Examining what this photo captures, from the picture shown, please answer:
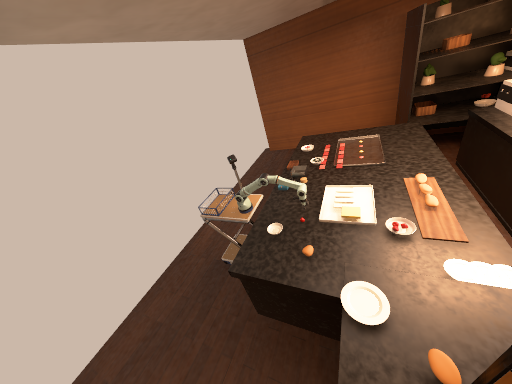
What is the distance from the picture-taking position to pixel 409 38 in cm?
333.3

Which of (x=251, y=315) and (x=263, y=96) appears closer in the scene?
(x=251, y=315)

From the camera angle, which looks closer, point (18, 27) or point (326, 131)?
point (18, 27)

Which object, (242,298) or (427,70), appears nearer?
(242,298)

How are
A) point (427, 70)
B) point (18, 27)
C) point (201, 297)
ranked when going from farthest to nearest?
point (427, 70), point (201, 297), point (18, 27)

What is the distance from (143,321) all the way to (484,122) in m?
5.242

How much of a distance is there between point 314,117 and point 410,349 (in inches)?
200.24

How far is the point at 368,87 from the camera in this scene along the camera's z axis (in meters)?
4.344

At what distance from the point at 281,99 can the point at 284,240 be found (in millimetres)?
4523

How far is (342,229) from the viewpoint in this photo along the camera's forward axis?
1.737 meters

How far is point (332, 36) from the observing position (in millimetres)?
4076

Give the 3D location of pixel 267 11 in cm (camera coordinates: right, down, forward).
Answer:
(17.8, -280.1, 298.5)

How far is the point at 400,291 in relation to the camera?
3.925 feet

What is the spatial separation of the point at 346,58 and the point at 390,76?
39.48 inches

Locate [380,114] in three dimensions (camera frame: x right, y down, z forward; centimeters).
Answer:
(294.6, -183.4, 455.2)

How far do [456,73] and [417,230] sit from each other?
405.7 cm

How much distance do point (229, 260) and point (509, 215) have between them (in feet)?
11.130

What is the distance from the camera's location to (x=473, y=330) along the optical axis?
0.970 metres

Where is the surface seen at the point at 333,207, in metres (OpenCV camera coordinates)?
(0.804, 0.161, 1.995)

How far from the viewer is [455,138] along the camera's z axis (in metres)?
4.025

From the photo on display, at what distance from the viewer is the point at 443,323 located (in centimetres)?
102.2

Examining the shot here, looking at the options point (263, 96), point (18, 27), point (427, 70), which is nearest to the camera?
point (18, 27)

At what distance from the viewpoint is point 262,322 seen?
2104 millimetres
